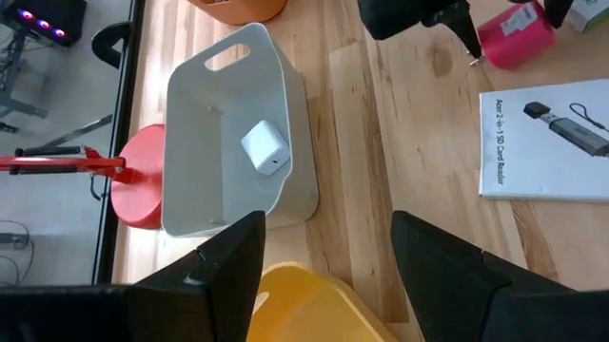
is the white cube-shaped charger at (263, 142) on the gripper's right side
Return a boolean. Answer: false
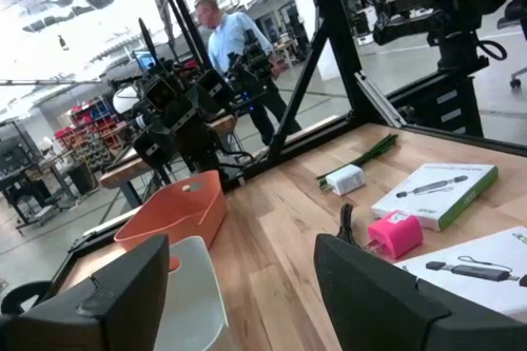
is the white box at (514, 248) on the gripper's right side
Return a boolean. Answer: true
